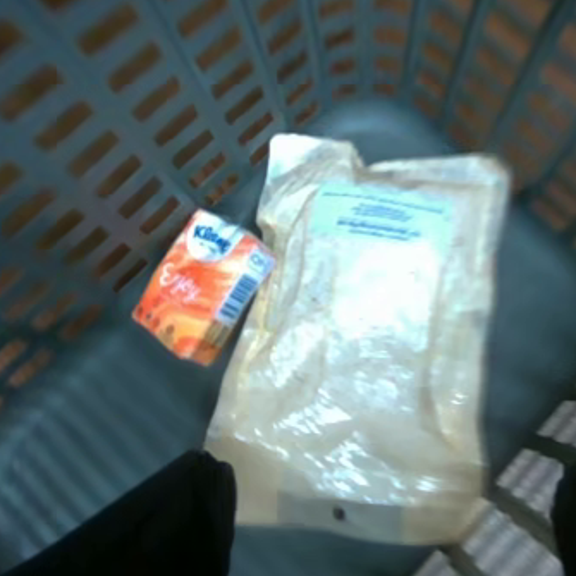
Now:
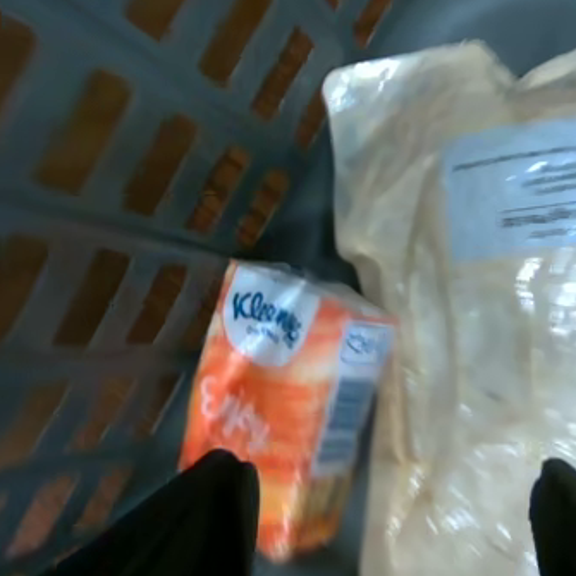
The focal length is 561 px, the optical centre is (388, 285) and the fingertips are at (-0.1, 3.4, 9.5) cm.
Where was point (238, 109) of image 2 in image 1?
[231, 138]
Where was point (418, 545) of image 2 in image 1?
[257, 372]
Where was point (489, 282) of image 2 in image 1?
[325, 247]
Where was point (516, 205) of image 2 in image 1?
[345, 216]
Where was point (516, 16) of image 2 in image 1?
[374, 136]
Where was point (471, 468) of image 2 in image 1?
[295, 333]
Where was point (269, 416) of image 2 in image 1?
[201, 285]
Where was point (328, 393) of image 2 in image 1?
[235, 279]
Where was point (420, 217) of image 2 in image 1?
[302, 212]
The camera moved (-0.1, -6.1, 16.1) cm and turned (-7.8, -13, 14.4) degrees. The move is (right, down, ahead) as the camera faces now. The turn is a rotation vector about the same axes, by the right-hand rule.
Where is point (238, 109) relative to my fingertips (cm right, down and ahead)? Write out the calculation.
Same point in image 1: (231, 138)
Lens distortion: small
Corrected for the turn = (231, 138) rotated by (7.8, 13, -14.4) degrees = (317, 91)
Shift in x = 317 - 238 = 79 px
Pixels from centre = 317 - 388 = -71 px
Depth = (focal length × move right - pixels from centre × move ahead) / shift = (561 × (-0.1) - (-71) × 16.1) / 79 = (-56.1 - (-1143.1)) / 79 = 1087 / 79 = 13.8 cm
Right of the camera = (x - centre x) × depth / focal length = (238 - 388) × 13.8 / 561 = -3.7 cm
Down from the camera = (y - centre y) × depth / focal length = (109 - 285) × 13.8 / 561 = -4.3 cm
From the fingertips = (right, down, depth) - fingertips = (-3.7, -4.3, 13.8) - (-0.1, 3.4, 9.5) = (-3.6, -7.7, 4.3) cm
If I closed now, would that point be between the fingertips? no
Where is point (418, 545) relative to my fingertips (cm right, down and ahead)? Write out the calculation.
Same point in image 1: (257, 372)
Lens distortion: small
Corrected for the turn = (257, 372) rotated by (7.8, 13, -14.4) degrees = (402, 307)
Shift in y = 307 - 545 = -238 px
Pixels from centre = 307 - 285 = 22 px
Depth = (focal length × move down - pixels from centre × move ahead) / shift = (561 × (-6.1) - 22 × 16.1) / (-238) = (-3422.1 - 354.2) / (-238) = -3776.3 / (-238) = 15.9 cm
Right of the camera = (x - centre x) × depth / focal length = (418 - 388) × 15.9 / 561 = 0.9 cm
Down from the camera = (y - centre y) × depth / focal length = (545 - 285) × 15.9 / 561 = 7.4 cm
From the fingertips = (right, down, depth) - fingertips = (0.9, 7.4, 15.9) - (-0.1, 3.4, 9.5) = (1.0, 4.0, 6.4) cm
If I closed now, would that point be between the fingertips? no
